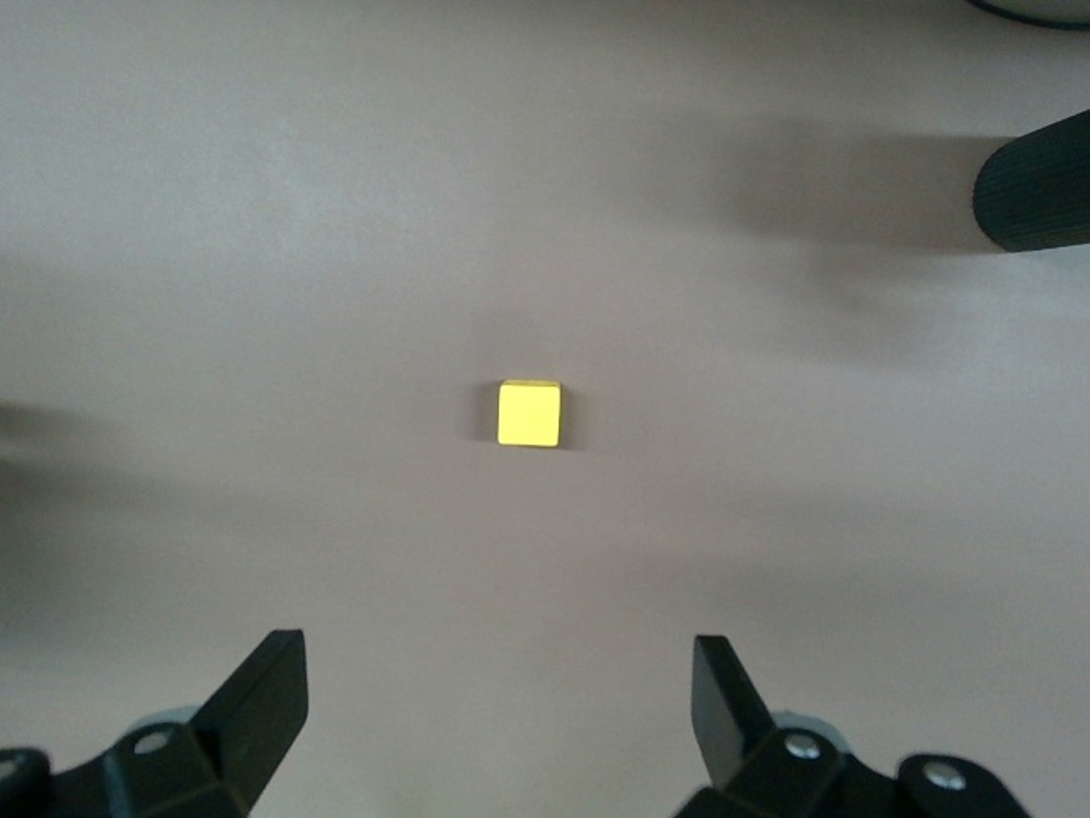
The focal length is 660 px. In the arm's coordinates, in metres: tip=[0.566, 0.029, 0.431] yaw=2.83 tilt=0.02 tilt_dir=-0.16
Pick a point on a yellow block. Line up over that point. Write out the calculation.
Yellow block: at (528, 401)
Going straight down, the gripper lands at: (542, 428)
Gap right in the picture ≈ -0.011 m
Gap up in the picture ≈ 0.023 m
Picture right, in the arm's axes = (cos(yaw), sin(yaw)) = (cos(2.83), sin(2.83)) = (-0.952, 0.307)
Picture up, in the arm's axes = (-sin(yaw), cos(yaw)) = (-0.307, -0.952)
Move = gap right × picture right + gap up × picture up = -0.011 × (-0.952, 0.307) + 0.023 × (-0.307, -0.952) = (0.003, -0.025) m
New position = tip + move = (0.566, 0.029) + (0.003, -0.025) = (0.569, 0.004) m
Length of the move = √(0.003² + (-0.025)²) = 0.025 m
Lined up before the move (within 0.02 m)? 0.025 ≥ 0.02, so no
